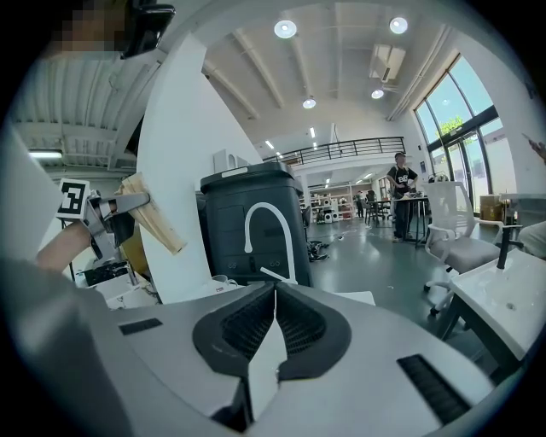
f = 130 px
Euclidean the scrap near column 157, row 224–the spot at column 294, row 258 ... 22.6in
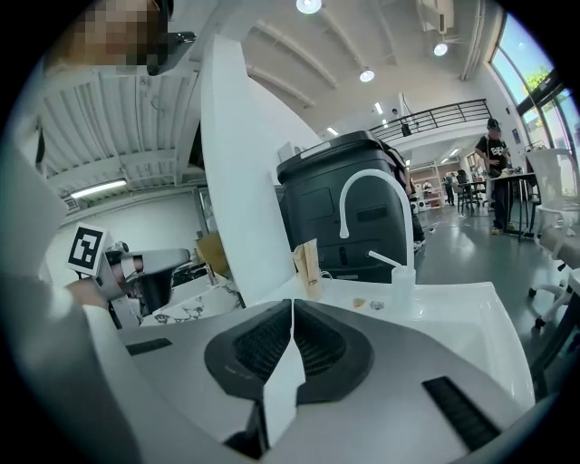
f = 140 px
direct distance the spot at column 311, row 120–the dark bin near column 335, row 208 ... 252.2in
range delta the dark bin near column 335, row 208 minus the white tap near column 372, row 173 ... 11.4in
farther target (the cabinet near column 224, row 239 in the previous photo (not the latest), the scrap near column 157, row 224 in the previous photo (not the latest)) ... the cabinet
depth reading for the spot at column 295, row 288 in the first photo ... 3.5in
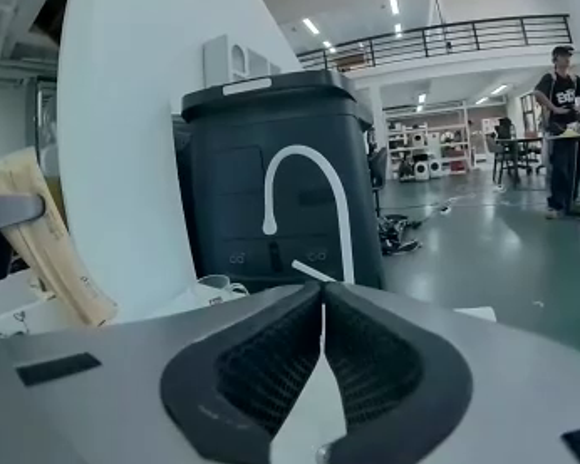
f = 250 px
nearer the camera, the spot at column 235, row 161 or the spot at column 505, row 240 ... the spot at column 235, row 161
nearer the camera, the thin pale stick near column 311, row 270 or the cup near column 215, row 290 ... the thin pale stick
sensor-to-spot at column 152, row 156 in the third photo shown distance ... 24.0in
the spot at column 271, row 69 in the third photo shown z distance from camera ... 87.6in
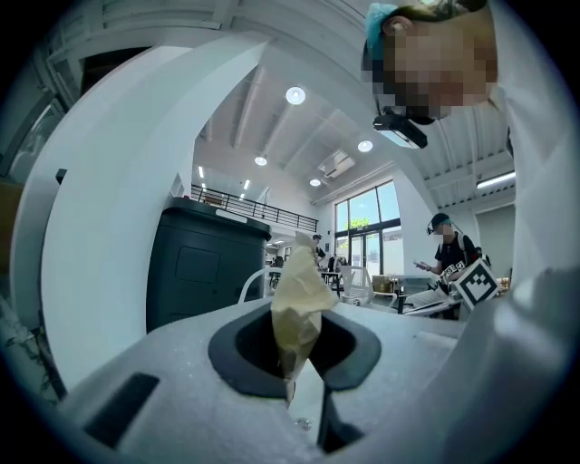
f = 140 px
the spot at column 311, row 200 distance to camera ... 285.2in
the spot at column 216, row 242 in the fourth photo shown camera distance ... 19.7in
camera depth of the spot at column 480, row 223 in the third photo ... 81.2in
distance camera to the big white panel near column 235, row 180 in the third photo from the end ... 19.9in
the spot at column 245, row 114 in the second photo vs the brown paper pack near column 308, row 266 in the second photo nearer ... the brown paper pack near column 308, row 266 in the second photo
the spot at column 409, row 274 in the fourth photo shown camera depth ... 135.0in
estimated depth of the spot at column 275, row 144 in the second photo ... 75.1in
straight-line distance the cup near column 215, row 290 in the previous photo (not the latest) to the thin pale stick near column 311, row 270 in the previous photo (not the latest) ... 8.1in
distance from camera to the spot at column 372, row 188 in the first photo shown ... 177.5in
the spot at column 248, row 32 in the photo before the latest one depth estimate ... 84.0in
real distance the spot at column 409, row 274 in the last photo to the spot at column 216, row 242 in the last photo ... 205.9in
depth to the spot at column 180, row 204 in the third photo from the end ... 118.2in
